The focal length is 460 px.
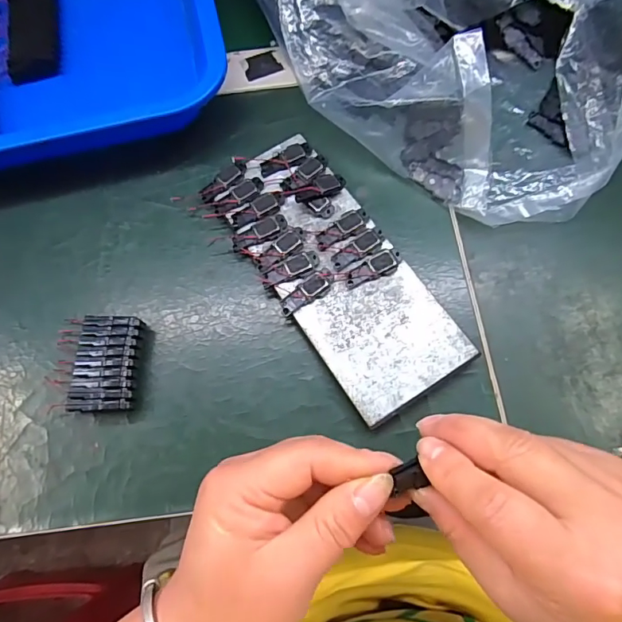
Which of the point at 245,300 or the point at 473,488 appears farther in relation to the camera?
the point at 245,300

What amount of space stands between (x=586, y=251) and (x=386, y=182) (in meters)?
0.140

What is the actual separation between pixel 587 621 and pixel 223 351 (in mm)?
217

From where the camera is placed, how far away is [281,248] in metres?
0.301

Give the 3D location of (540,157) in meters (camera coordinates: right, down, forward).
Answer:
(0.162, -0.108, 0.330)

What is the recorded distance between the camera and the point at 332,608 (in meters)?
0.320

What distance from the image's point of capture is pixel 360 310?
28.9 cm

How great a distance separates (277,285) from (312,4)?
7.99 inches

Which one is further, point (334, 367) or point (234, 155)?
point (234, 155)

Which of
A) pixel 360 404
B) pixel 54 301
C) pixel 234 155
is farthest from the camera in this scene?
pixel 234 155

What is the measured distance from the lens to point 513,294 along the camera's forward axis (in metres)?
0.300

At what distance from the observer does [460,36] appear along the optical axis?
280 mm

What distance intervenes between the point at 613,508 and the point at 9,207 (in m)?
0.394

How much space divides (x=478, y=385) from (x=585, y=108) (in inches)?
8.07

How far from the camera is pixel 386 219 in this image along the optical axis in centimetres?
32.1

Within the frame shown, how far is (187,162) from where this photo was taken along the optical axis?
0.340 metres

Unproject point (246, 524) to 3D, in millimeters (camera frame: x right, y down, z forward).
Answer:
(-25, 83, 180)

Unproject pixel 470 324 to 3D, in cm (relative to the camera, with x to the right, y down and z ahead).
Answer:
(10.1, 0.8, 29.5)

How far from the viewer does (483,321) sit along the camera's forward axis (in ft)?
0.969

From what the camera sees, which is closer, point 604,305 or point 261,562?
point 261,562

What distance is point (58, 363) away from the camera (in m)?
0.284

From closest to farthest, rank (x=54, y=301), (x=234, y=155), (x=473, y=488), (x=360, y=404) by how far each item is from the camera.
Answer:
(x=473, y=488) < (x=360, y=404) < (x=54, y=301) < (x=234, y=155)

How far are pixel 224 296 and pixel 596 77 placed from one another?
11.43 inches
